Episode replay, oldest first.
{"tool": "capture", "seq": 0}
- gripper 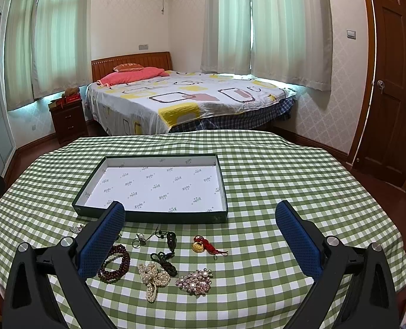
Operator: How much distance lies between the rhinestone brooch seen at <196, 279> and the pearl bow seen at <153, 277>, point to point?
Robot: roughly 65 mm
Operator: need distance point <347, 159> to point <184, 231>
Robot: Roughly 1828 mm.
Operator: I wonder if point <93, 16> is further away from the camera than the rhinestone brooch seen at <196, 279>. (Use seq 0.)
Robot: yes
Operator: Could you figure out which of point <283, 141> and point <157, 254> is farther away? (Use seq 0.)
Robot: My answer is point <283, 141>.
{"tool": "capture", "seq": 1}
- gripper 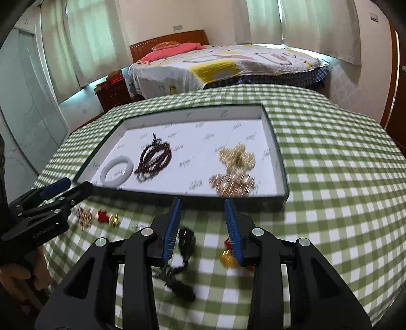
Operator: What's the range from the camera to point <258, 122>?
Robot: Maybe 288 mm.
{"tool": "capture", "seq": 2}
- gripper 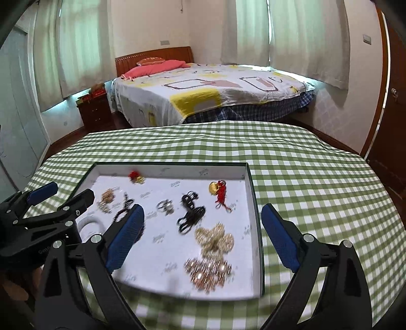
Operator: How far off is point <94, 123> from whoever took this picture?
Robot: Looks like 1744 mm.
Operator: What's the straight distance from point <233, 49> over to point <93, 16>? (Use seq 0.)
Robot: They're about 2121 mm apart.
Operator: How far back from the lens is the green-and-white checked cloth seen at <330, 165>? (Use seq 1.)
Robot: Maybe 185 mm.
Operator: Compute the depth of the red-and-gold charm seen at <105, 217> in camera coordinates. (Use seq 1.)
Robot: I'd say 182 mm.
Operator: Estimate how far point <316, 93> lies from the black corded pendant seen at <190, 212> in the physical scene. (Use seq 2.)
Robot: Approximately 1674 mm.
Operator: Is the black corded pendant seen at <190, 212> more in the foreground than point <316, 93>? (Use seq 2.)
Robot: yes
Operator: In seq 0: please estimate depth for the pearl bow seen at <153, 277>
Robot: Approximately 231 mm.
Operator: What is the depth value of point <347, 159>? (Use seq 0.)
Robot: About 1397 mm.
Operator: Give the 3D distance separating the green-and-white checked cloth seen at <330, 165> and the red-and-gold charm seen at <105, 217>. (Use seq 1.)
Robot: It comes to 346 mm.
